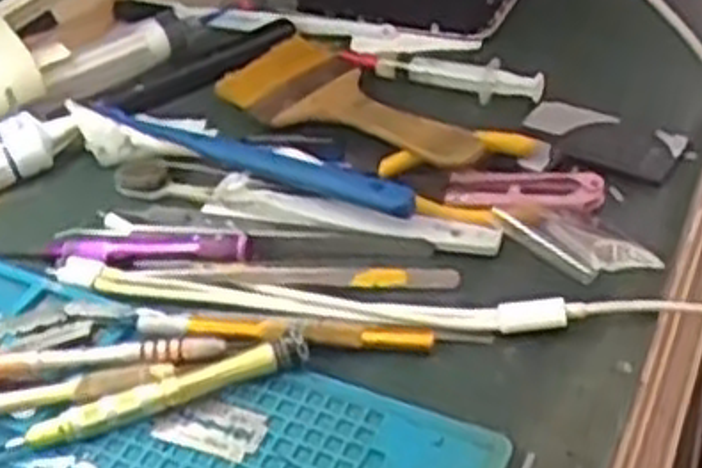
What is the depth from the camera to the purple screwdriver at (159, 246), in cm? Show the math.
Edges: (48, 248), (248, 247)
Real span across the view ≈ 8.7 cm
Span in the image = √((248 - 48)² + (248 - 247)²) = 200 px
Focal length ≈ 1100 px
Depth = focal length · real span / span in the image = 1100 · 8.7 / 200 = 47.9 cm
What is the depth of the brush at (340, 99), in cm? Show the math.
Edges: (214, 87), (486, 152)
Real span across the view ≈ 14.0 cm
Span in the image = √((486 - 214)² + (152 - 87)²) = 280 px
Depth = focal length · real span / span in the image = 1100 · 14.0 / 280 = 55.0 cm
